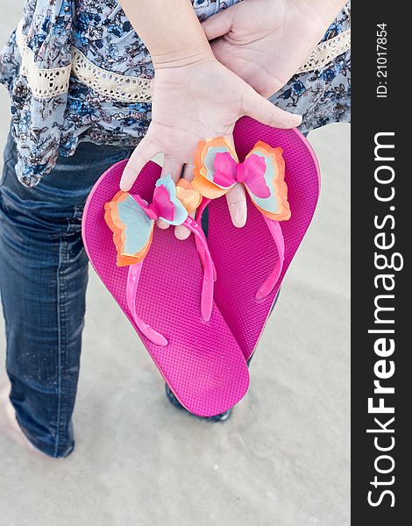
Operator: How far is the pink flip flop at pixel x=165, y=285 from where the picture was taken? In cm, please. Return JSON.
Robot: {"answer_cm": 111.1}
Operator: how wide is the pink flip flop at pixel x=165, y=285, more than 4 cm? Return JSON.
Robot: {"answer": true}
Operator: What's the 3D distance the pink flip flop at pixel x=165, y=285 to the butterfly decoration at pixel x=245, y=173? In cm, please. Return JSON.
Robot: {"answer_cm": 14.9}
